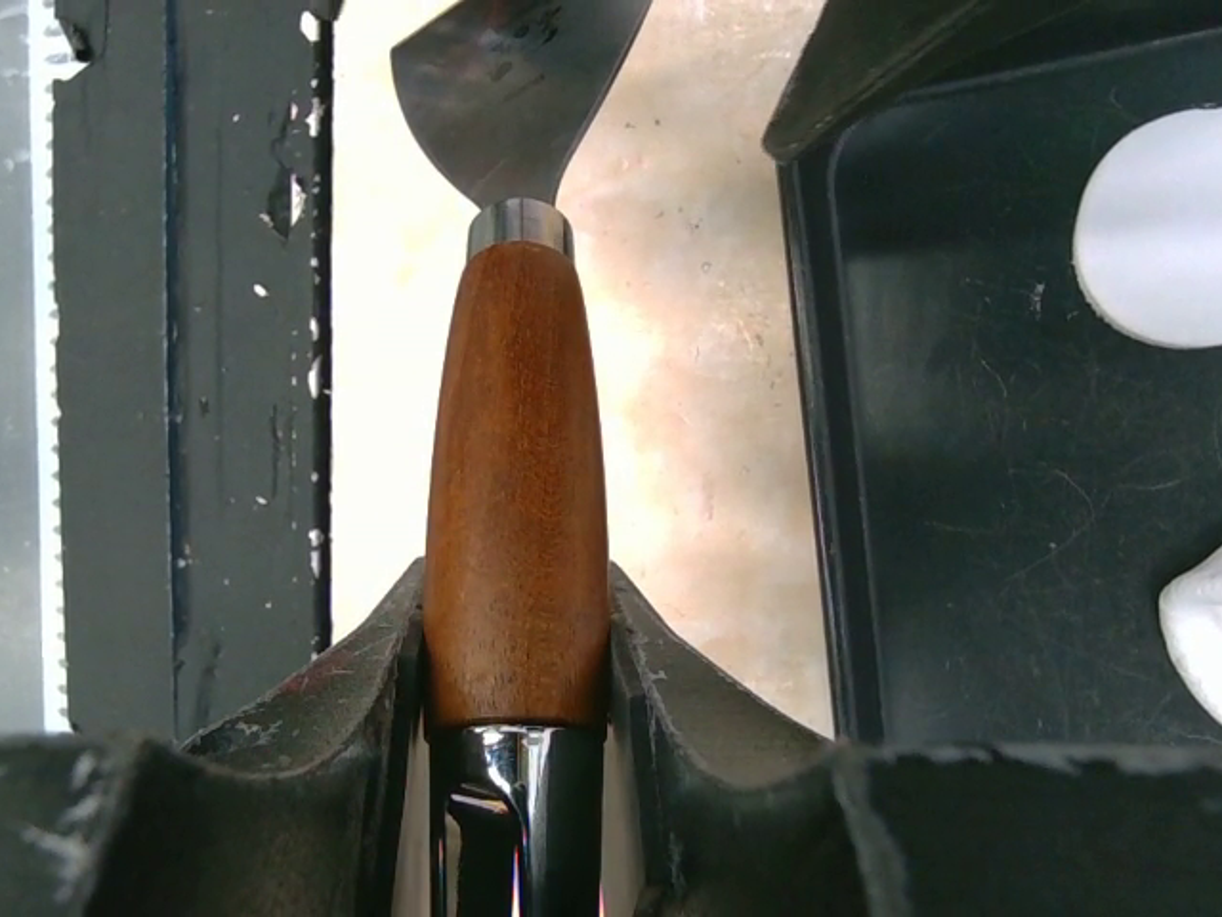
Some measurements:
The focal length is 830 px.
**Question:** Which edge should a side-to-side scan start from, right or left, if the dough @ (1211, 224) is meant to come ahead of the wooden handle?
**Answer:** Right.

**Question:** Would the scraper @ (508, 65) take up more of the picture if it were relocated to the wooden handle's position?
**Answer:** Yes.

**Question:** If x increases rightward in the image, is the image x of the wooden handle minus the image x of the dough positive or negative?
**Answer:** Negative.

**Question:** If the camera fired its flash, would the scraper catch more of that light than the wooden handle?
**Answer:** No.

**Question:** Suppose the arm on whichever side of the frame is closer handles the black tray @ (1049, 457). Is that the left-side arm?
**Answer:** No.

